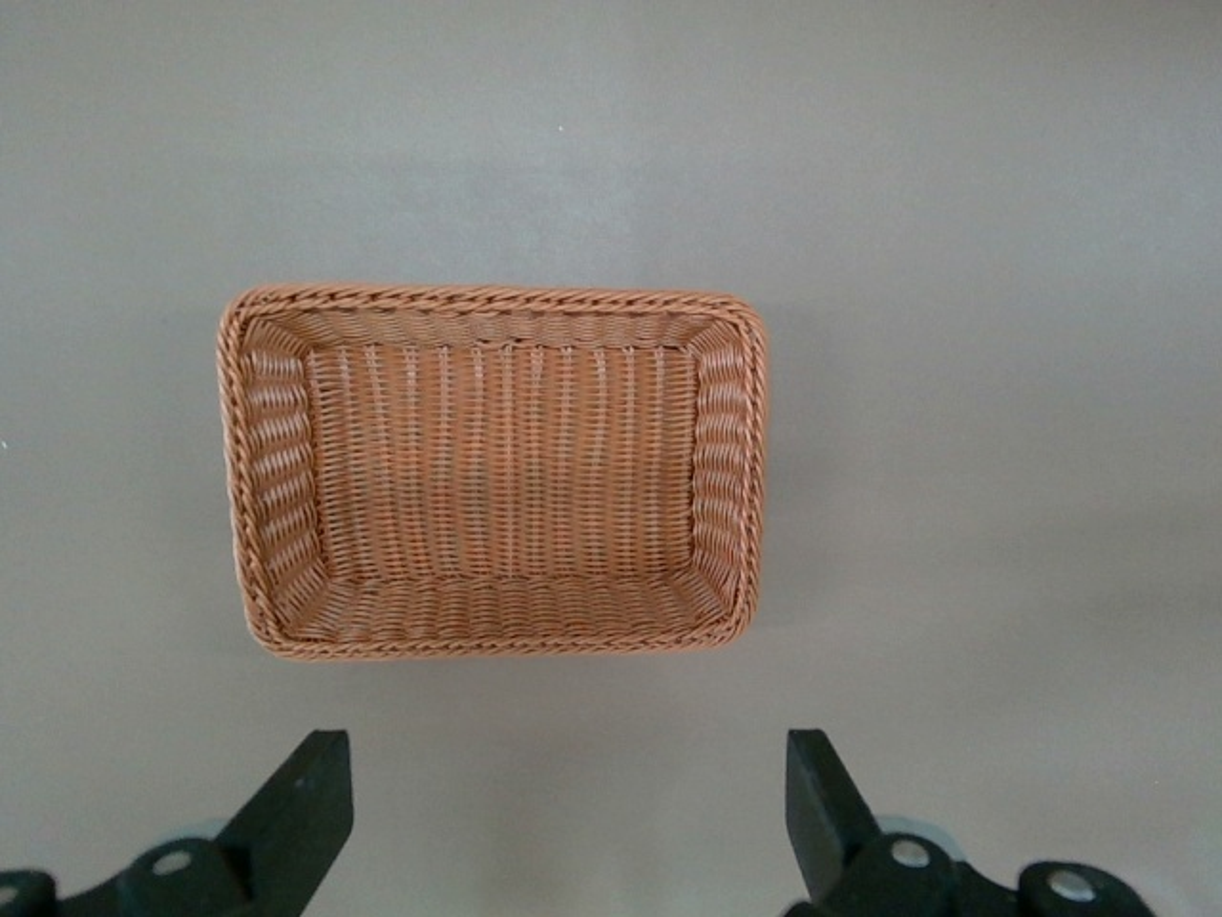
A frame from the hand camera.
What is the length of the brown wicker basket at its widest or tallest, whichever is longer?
Approx. 34.0 cm.
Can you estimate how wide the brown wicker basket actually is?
Approx. 24.1 cm.
